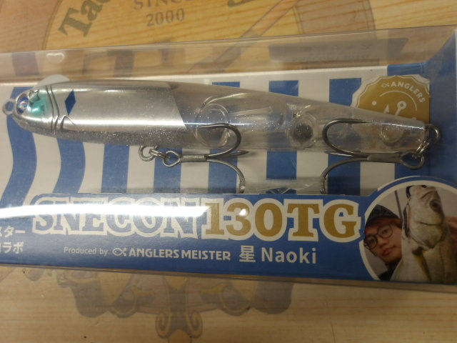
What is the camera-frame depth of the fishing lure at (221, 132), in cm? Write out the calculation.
Edge pixels: (2, 105), (421, 166)
True size across the line of sight ≈ 12.9 cm
Apparent size = √((421 - 2)² + (166 - 105)²) = 423 px
Focal length ≈ 360 px
Depth = focal length · true size / apparent size = 360 · 12.9 / 423 = 11.0 cm
